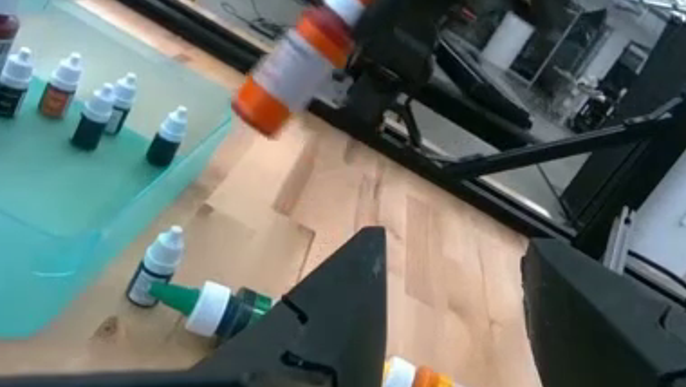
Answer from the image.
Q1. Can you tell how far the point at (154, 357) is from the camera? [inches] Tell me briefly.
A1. Depth: 12.0in.

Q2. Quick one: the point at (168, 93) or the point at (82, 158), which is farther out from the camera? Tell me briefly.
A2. The point at (168, 93), it's more distant.

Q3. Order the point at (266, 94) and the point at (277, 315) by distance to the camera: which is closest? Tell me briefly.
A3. It's the point at (277, 315).

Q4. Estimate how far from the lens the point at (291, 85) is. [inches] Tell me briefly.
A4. Depth: 12.2in.

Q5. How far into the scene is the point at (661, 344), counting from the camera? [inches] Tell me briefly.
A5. Roughly 2.5in.

